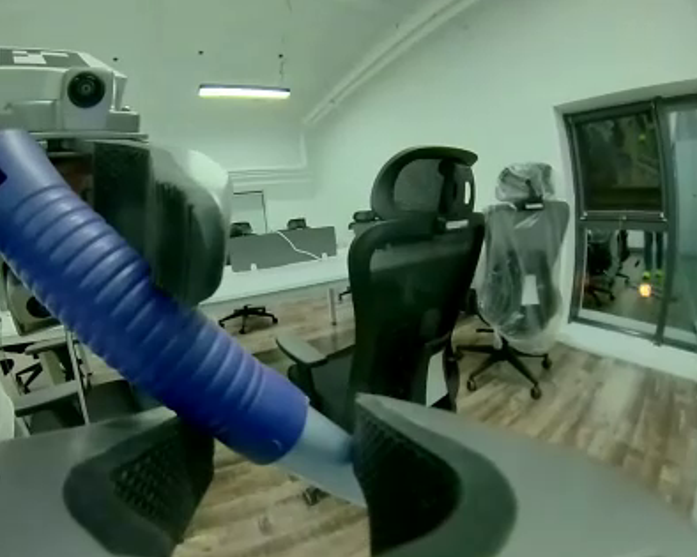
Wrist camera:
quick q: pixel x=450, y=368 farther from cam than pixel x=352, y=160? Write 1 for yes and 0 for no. 0
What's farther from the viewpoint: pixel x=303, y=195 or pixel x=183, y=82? pixel x=303, y=195
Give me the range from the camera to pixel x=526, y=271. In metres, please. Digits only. 1.57
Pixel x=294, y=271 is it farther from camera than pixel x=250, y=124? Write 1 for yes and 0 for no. 0
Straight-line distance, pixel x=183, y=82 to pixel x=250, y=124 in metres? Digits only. 1.52
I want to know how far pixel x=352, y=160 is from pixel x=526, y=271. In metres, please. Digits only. 3.46
